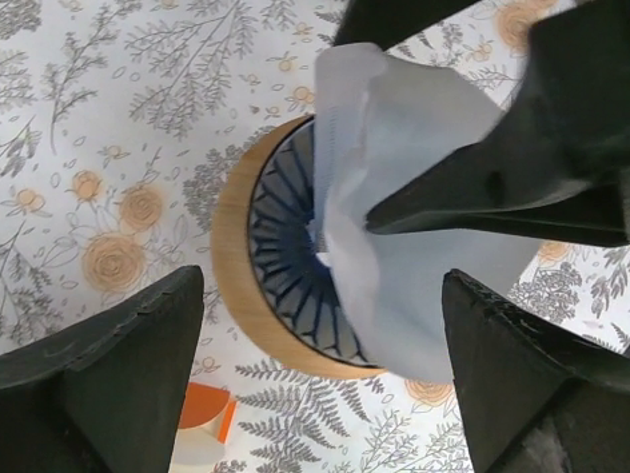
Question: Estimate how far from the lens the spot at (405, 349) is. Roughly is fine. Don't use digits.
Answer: One hundred sixty-four millimetres.

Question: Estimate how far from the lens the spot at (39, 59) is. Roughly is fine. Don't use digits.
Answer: Three hundred fifty-six millimetres.

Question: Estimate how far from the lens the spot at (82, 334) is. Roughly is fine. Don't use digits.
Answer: Ninety-five millimetres.

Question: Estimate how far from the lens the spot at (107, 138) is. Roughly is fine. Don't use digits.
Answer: Three hundred fifty-nine millimetres.

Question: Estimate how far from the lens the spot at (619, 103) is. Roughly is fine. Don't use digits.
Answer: Sixty millimetres.

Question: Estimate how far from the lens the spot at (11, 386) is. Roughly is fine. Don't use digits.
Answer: Sixty-five millimetres.

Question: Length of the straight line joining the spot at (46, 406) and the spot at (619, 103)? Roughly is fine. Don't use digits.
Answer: Eighty-one millimetres.

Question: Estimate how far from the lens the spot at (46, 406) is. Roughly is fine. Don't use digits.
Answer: Sixty-nine millimetres.

